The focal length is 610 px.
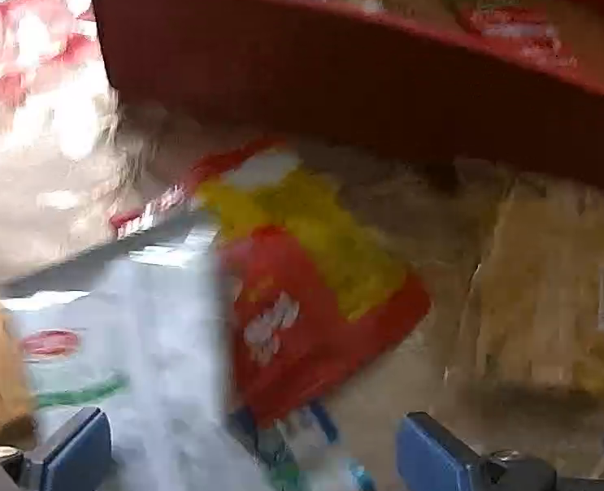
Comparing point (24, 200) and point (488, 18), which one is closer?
point (24, 200)

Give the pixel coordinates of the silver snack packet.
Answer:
(158, 367)

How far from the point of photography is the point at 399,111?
0.219 m

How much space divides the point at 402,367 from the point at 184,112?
0.437 feet

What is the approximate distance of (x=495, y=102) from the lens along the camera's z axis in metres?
0.204

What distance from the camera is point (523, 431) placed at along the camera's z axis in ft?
0.637

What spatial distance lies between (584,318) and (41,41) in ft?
0.840

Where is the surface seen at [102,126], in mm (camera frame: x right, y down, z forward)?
(-80, -49, 234)

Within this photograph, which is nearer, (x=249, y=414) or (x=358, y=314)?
(x=249, y=414)

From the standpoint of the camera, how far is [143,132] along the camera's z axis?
9.25 inches

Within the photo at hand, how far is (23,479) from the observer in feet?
0.315

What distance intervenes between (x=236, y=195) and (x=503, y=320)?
0.319 ft

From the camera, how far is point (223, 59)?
0.214 meters

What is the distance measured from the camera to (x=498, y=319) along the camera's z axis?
7.38 inches

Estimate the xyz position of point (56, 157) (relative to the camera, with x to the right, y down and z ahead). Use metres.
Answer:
(-0.096, -0.036, 0.223)

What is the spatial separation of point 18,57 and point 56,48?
1.9 centimetres

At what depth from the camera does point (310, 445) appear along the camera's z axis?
17.5cm

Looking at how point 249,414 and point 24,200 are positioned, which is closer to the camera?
point 249,414
